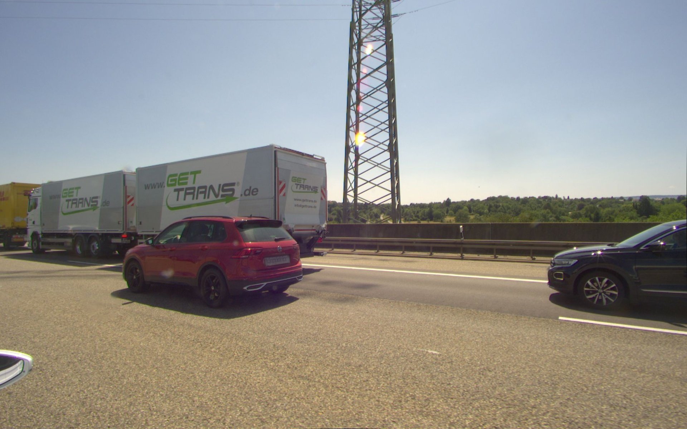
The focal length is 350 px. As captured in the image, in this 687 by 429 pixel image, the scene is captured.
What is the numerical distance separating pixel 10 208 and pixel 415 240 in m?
24.8

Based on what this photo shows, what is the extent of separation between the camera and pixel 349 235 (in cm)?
1904

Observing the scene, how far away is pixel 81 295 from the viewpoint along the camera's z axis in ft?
24.4

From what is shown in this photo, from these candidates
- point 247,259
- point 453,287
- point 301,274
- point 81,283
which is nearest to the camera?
point 247,259

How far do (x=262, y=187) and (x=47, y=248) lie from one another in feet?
54.5

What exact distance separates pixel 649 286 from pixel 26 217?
29.9 m

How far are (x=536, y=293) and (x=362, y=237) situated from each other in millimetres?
11581

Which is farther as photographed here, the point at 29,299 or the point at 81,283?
the point at 81,283

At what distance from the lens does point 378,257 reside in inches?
610

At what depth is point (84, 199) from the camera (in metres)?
16.2

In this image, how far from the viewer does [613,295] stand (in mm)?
6109

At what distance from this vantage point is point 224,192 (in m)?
11.2

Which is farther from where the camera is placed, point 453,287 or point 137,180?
point 137,180

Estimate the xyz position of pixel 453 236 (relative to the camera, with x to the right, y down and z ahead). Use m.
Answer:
(5.01, 0.70, 16.09)

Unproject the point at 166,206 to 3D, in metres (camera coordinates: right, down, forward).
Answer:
(-6.44, -0.49, 12.76)

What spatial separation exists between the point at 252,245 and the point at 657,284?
666 cm

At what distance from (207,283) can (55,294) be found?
4.02m

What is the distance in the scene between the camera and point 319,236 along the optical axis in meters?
12.1

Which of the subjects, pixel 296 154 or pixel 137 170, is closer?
pixel 296 154

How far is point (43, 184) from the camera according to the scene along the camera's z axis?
1863 cm

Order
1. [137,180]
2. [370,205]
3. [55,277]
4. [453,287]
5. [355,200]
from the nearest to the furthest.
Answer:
1. [453,287]
2. [55,277]
3. [137,180]
4. [370,205]
5. [355,200]

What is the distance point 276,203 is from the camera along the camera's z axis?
10.1 m

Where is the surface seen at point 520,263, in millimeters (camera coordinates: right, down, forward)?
(6536, 1516, 12984)
